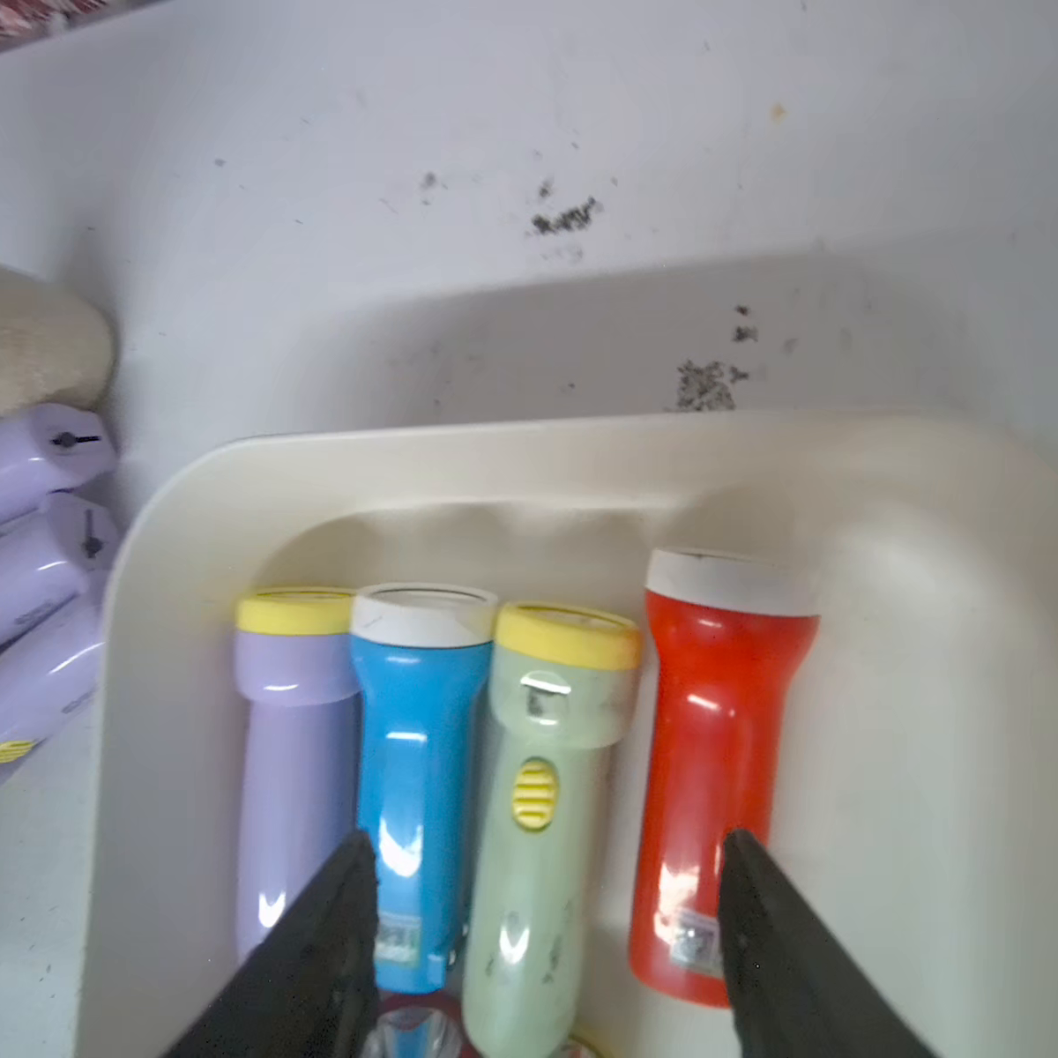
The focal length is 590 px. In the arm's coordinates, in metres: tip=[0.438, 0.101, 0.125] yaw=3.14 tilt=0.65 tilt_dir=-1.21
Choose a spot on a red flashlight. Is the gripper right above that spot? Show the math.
Red flashlight: at (733, 614)
Spot straight below the gripper: (637, 733)
Gap right in the image ≈ 0.031 m
Gap up in the image ≈ 0.037 m
Image right, in the arm's axes = (cos(yaw), sin(yaw)) = (cos(3.14), sin(3.14)) = (-1.000, 0.002)
Image up, in the arm's axes = (-sin(yaw), cos(yaw)) = (-0.002, -1.000)
Move = gap right · image right + gap up · image up = 0.031 · (-1.000, 0.002) + 0.037 · (-0.002, -1.000) = (-0.031, -0.037) m
New position = tip + move = (0.438, 0.101) + (-0.031, -0.037) = (0.407, 0.064) m
Length of the move = √((-0.031)² + (-0.037)²) = 0.048 m
Lined up (within 0.02 m)? 0.048 ≥ 0.02, so no
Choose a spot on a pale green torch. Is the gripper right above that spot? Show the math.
Pale green torch: at (568, 651)
Spot straight below the gripper: (637, 733)
Gap right in the image ≈ -0.013 m
Gap up in the image ≈ 0.028 m
Image right, in the arm's axes = (cos(yaw), sin(yaw)) = (cos(3.14), sin(3.14)) = (-1.000, 0.002)
Image up, in the arm's axes = (-sin(yaw), cos(yaw)) = (-0.002, -1.000)
Move = gap right · image right + gap up · image up = -0.013 · (-1.000, 0.002) + 0.028 · (-0.002, -1.000) = (0.013, -0.028) m
New position = tip + move = (0.438, 0.101) + (0.013, -0.028) = (0.451, 0.073) m
Length of the move = √(0.013² + (-0.028)²) = 0.031 m
Lined up (within 0.02 m)? 0.031 ≥ 0.02, so no
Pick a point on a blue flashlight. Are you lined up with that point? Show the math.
Blue flashlight: at (421, 629)
Spot straight below the gripper: (637, 733)
Gap right in the image ≈ -0.056 m
Gap up in the image ≈ 0.033 m
Image right, in the arm's axes = (cos(yaw), sin(yaw)) = (cos(3.14), sin(3.14)) = (-1.000, 0.002)
Image up, in the arm's axes = (-sin(yaw), cos(yaw)) = (-0.002, -1.000)
Move = gap right · image right + gap up · image up = -0.056 · (-1.000, 0.002) + 0.033 · (-0.002, -1.000) = (0.056, -0.033) m
New position = tip + move = (0.438, 0.101) + (0.056, -0.033) = (0.494, 0.068) m
Length of the move = √(0.056² + (-0.033)²) = 0.065 m
Lined up (within 0.02 m)? 0.065 ≥ 0.02, so no
